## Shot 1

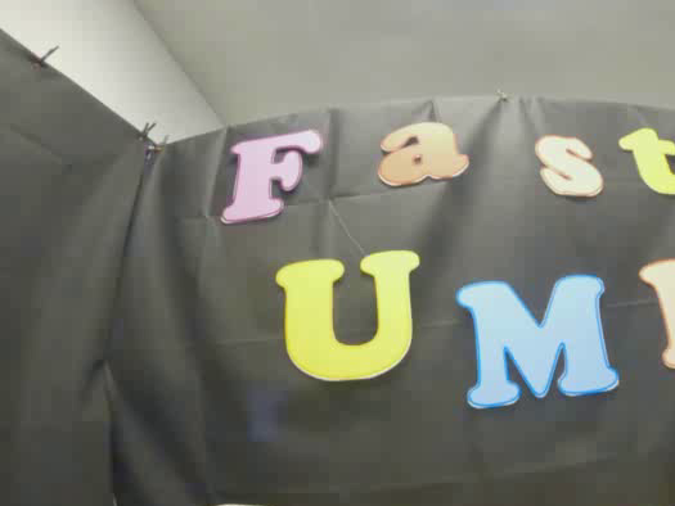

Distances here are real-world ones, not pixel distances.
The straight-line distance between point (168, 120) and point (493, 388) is 93.3 inches.
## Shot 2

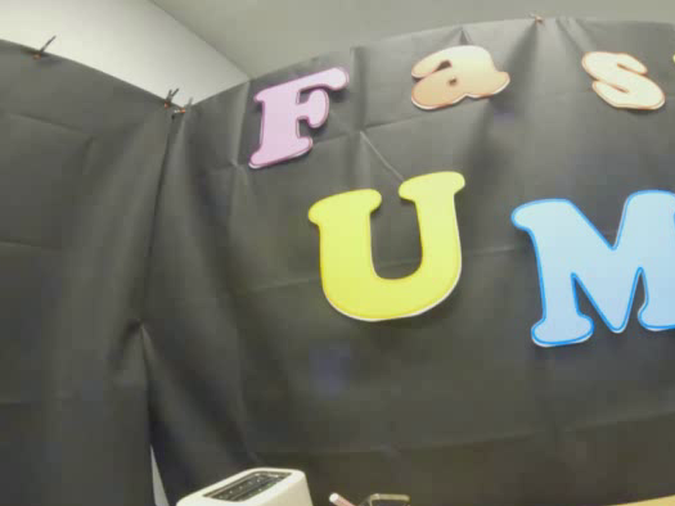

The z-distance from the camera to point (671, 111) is 28.6 inches.
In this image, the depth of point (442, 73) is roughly 40.4 inches.
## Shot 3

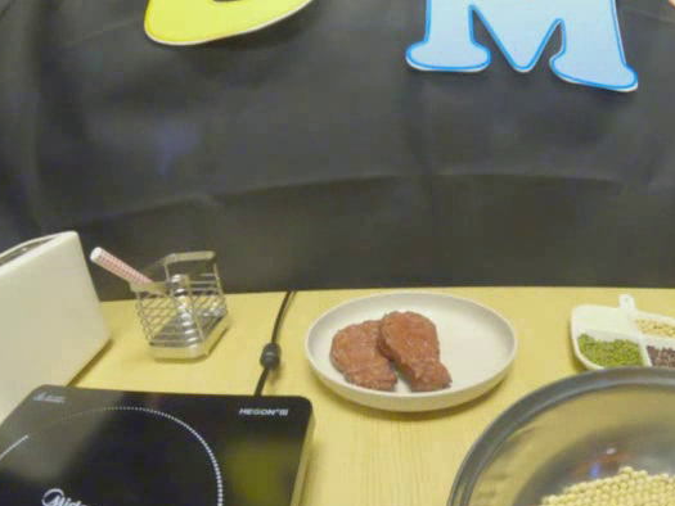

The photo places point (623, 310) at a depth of 17.8 inches.
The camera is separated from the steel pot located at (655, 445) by 7.7 inches.
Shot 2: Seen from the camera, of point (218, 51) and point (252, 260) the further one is point (218, 51).
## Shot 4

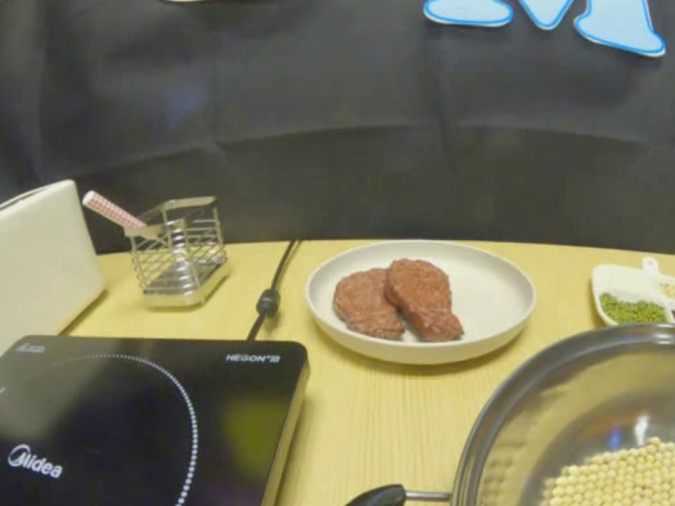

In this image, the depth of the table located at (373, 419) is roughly 9.9 inches.
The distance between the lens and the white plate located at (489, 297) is 15.4 inches.
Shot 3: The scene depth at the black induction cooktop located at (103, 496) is 6.9 inches.
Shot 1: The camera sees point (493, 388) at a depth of 33.1 inches.
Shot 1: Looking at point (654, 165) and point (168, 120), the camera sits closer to point (654, 165).
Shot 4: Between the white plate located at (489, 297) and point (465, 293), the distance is 1.0 inches.
